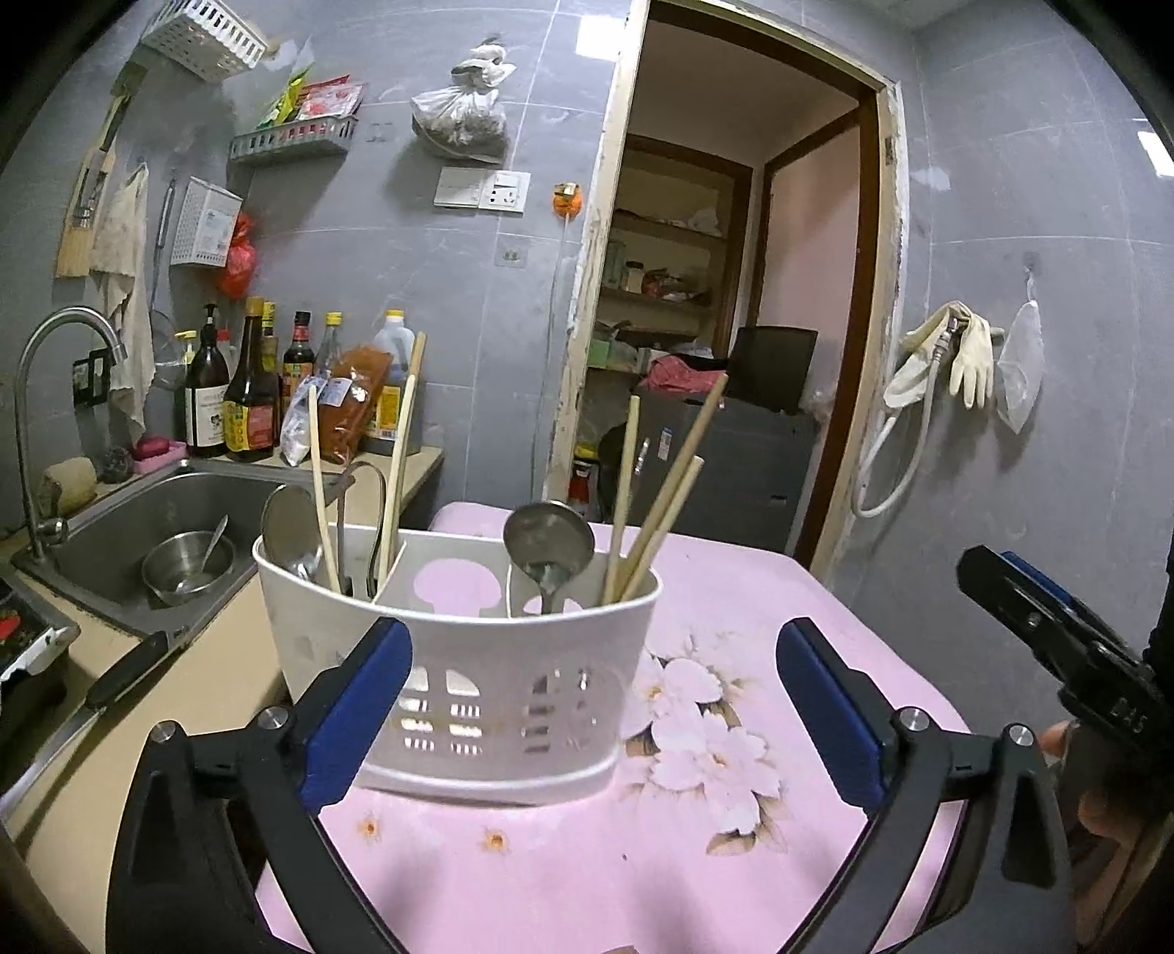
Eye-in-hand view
Tell me the width of the ladle located at (549, 547) in the real world. Measure in millimetres. Roughly is fine. 41
What's the camera's distance to the spoon located at (290, 533) in millimetres? Roughly is fine. 175
How far is the pink floral tablecloth located at (588, 867) located from the ladle located at (549, 547) in millimetres? Roughly is fine. 163
the depth at the white utensil caddy located at (470, 661) in millimetres? Roughly is fine. 161
